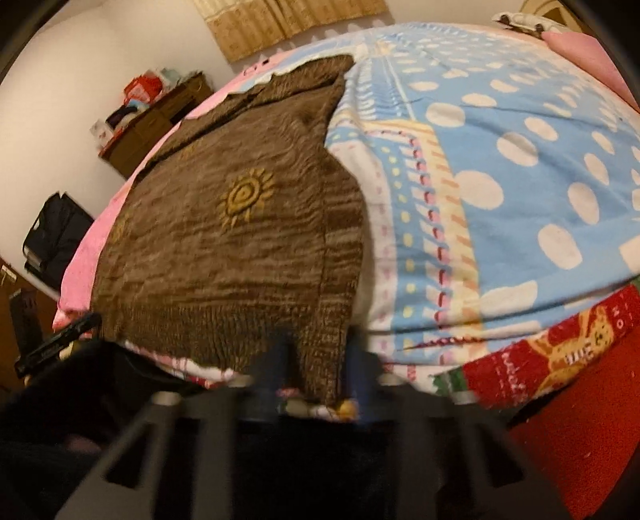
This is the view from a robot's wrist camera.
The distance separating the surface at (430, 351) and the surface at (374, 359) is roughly 24 millimetres.
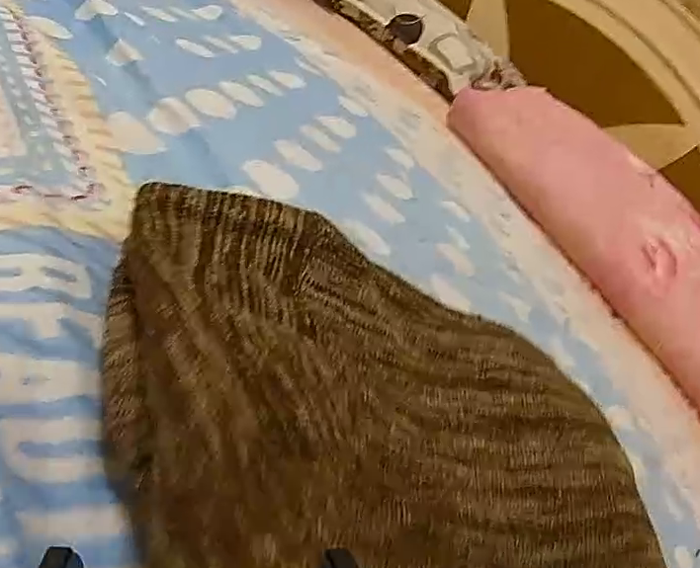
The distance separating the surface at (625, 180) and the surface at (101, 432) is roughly 779 millimetres.
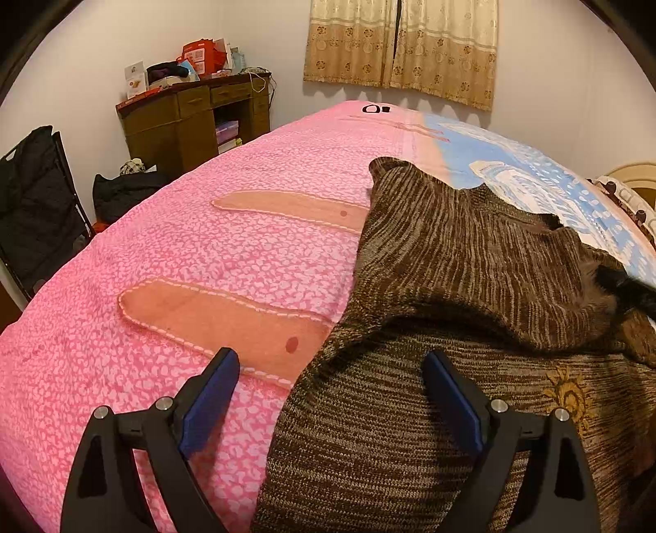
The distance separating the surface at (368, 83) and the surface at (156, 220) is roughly 1925 millimetres.
